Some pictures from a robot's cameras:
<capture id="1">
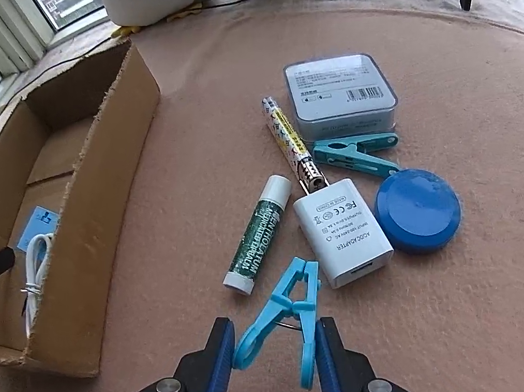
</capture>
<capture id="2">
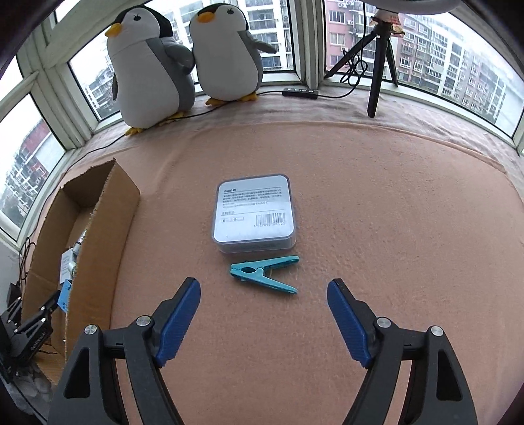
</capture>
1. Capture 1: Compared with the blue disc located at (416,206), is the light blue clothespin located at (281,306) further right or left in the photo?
left
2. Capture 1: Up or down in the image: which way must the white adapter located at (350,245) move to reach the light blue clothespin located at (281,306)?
down
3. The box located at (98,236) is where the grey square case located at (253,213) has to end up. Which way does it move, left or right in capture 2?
left
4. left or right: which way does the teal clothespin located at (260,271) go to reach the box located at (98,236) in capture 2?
left
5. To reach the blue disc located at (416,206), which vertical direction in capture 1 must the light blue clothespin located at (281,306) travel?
up
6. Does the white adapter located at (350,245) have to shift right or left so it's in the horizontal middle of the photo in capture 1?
left
